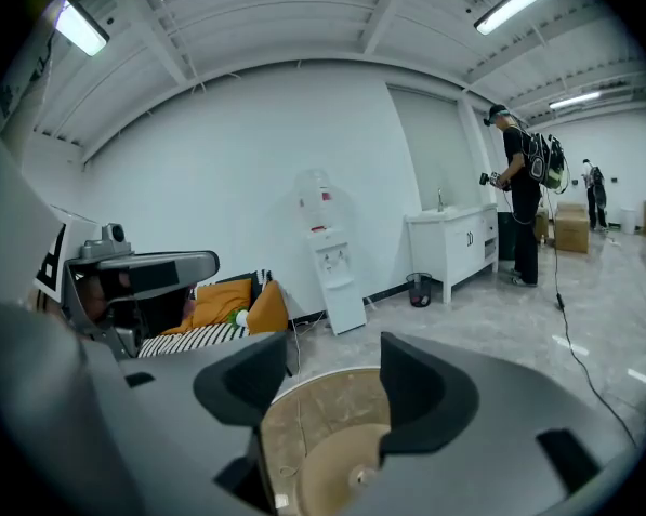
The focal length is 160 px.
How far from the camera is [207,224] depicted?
1369 mm

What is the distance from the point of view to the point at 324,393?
1.540 feet

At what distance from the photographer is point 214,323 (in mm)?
1140

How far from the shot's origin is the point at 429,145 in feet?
5.62

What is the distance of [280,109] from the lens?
126.3 centimetres

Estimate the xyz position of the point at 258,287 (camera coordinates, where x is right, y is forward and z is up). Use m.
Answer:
(-0.584, 1.413, -0.264)

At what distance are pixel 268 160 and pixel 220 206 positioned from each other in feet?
2.04

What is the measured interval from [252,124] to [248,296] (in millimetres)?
1625

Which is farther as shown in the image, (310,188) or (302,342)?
(302,342)

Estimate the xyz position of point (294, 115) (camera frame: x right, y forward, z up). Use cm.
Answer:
(-29.1, 129.2, 140.5)

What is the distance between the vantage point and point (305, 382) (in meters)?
0.47

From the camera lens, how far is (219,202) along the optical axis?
135.3 cm

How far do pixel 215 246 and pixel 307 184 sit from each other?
104.0 centimetres

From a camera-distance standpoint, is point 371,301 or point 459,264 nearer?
point 459,264

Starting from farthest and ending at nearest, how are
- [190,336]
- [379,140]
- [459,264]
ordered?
1. [379,140]
2. [459,264]
3. [190,336]

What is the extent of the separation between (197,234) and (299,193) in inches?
42.54

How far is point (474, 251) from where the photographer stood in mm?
1279
